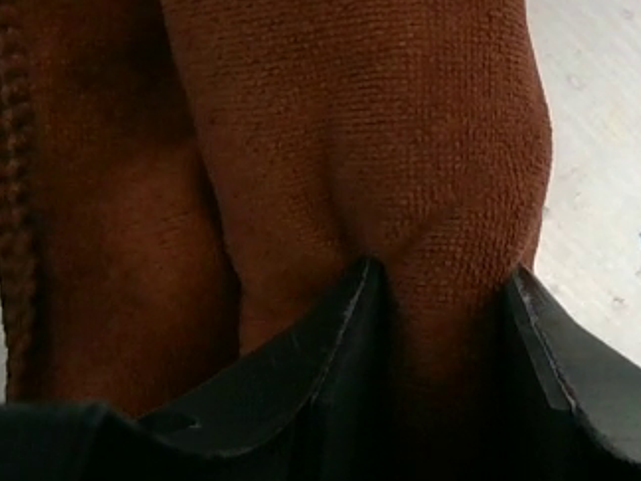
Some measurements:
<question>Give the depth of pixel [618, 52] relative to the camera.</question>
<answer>Measured from the camera, pixel [618, 52] is 196 mm away.</answer>
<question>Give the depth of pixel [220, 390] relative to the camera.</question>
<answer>Measured from the camera, pixel [220, 390] is 89 mm away.</answer>
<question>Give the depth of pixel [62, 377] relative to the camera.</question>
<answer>Measured from the camera, pixel [62, 377] is 170 mm away.</answer>
